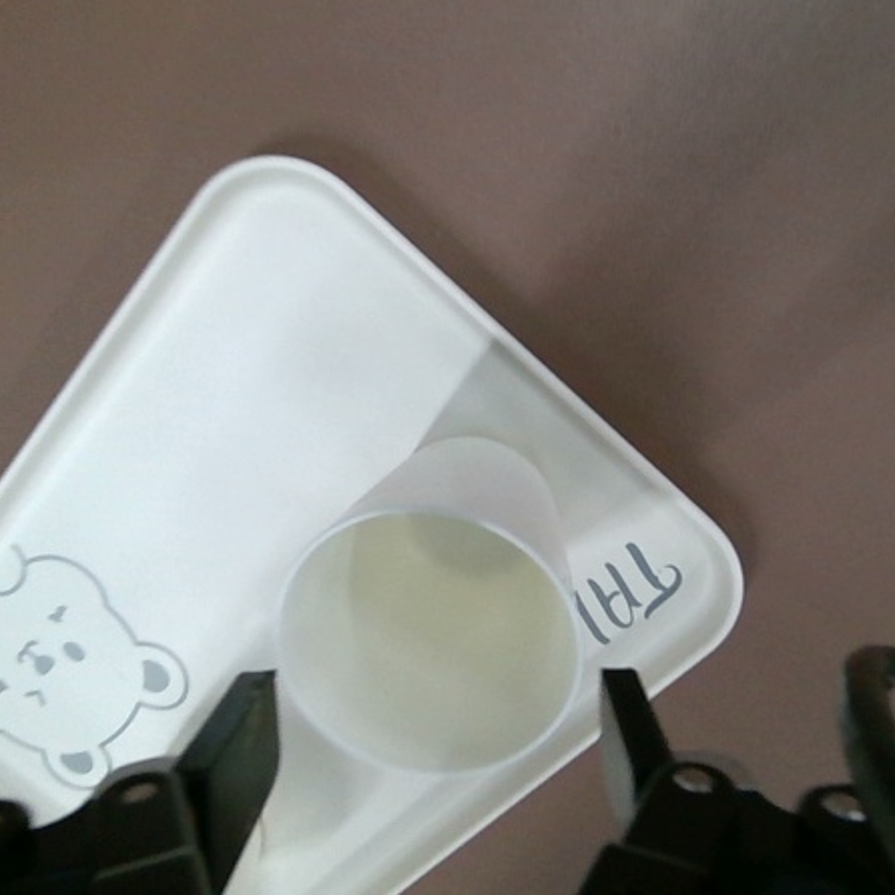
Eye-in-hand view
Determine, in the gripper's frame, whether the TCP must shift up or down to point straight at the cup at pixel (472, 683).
down

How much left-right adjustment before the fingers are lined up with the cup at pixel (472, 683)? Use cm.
right by 0.7

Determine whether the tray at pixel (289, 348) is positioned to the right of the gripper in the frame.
No.

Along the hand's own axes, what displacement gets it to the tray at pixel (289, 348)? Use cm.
left by 5.4, then up by 7.1, then forward by 10.3

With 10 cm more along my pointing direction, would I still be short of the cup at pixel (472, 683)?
No.

